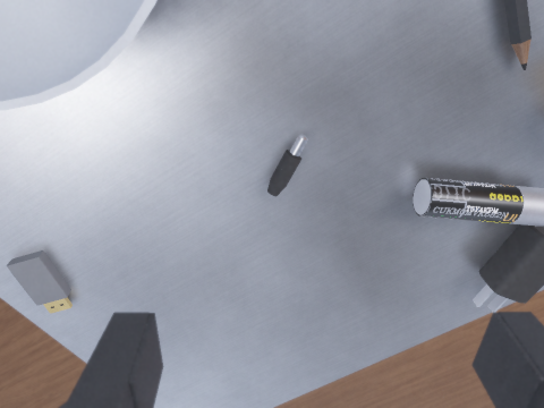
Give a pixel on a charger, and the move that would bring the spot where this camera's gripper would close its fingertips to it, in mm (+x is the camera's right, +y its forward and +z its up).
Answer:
(523, 265), offset (127, 114, 4)

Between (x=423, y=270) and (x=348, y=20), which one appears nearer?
(x=348, y=20)

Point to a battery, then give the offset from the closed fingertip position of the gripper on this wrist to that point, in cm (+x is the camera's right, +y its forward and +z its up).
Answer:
(484, 202), offset (9.5, 9.3, 4.0)

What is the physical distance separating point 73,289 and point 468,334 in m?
1.601

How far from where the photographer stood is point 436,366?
159.6 cm

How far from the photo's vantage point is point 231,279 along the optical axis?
9.71 inches

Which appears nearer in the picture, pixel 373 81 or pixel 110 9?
pixel 110 9

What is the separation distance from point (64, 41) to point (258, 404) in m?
0.275

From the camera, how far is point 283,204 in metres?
0.223

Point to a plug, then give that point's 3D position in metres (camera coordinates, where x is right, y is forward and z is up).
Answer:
(287, 167), at (0.008, 0.202, 0.019)

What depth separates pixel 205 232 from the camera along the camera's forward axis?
229mm

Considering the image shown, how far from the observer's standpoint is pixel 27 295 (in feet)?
0.794

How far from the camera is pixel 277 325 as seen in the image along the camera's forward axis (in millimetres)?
269

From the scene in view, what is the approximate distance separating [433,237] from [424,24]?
12.1 centimetres

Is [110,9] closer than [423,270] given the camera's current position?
Yes

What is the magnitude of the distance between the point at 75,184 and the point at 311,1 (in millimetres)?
147

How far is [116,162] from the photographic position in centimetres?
20.4

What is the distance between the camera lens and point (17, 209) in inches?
8.40

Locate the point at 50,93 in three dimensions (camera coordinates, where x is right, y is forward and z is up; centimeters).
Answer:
(-7.4, 13.2, 3.7)

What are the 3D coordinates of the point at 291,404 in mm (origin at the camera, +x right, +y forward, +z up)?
(82, 1653, -826)
